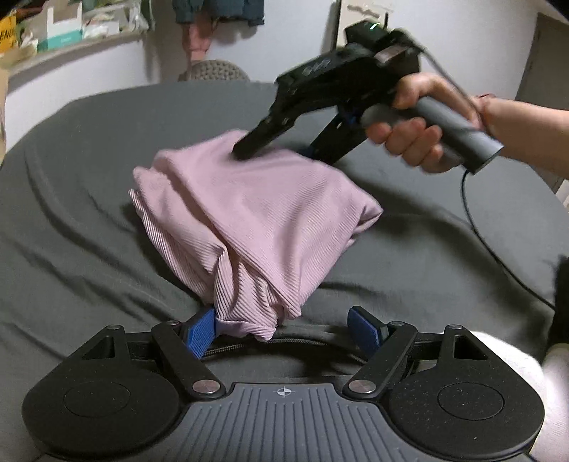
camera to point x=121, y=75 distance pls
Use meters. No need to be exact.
That's 0.74 meters.
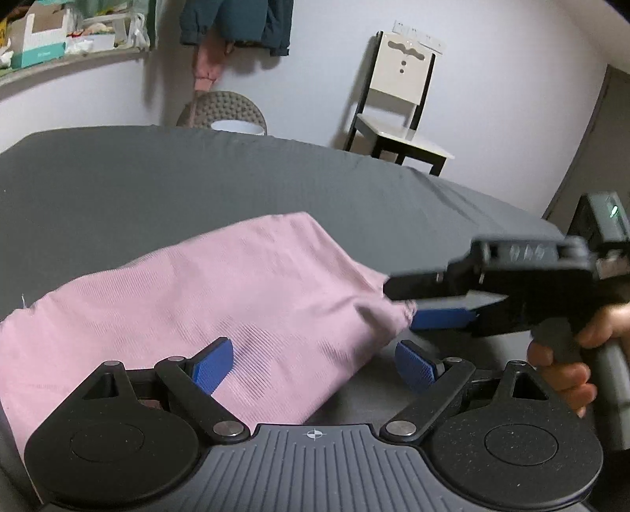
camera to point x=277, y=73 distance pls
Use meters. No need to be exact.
That's 1.25 meters.
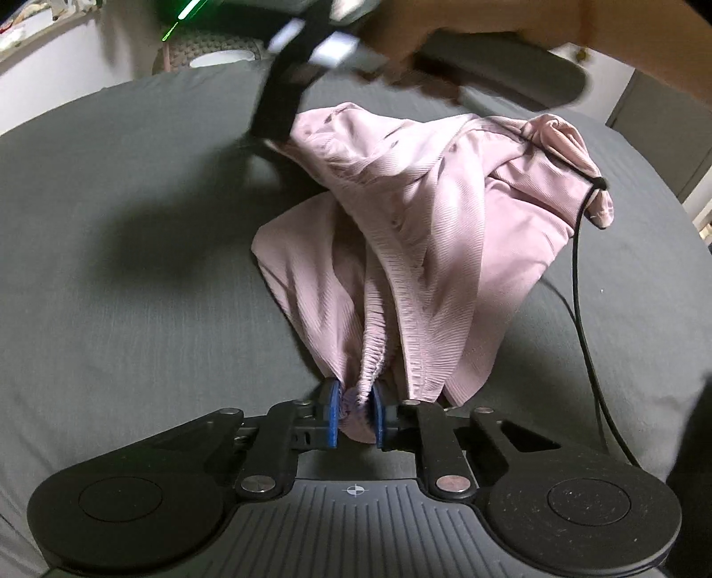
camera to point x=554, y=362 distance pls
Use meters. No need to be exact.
That's 0.20 meters.
